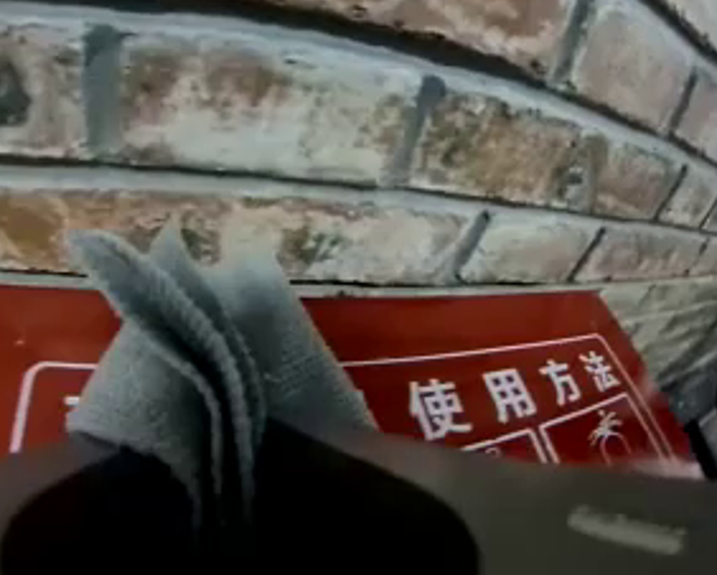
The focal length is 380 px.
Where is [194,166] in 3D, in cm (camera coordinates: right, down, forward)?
(-5.7, -4.4, 12.4)

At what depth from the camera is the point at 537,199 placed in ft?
0.693

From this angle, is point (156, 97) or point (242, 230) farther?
point (242, 230)

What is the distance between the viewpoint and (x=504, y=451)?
15.3cm

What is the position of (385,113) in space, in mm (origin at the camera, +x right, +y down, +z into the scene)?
(13, -64, 139)

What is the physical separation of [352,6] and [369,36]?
0.042 feet

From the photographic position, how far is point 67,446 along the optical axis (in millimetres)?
61

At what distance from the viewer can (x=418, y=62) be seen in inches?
5.08

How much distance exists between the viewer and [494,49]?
13.7 cm

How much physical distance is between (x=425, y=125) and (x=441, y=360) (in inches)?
3.73

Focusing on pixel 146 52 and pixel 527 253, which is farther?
pixel 527 253

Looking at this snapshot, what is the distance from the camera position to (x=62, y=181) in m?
0.106

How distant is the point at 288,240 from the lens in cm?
16.8

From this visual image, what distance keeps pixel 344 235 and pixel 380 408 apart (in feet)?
0.251

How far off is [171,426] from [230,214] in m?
0.095

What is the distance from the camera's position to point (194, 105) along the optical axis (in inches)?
4.26

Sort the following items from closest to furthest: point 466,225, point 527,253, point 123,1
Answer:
point 123,1 < point 466,225 < point 527,253
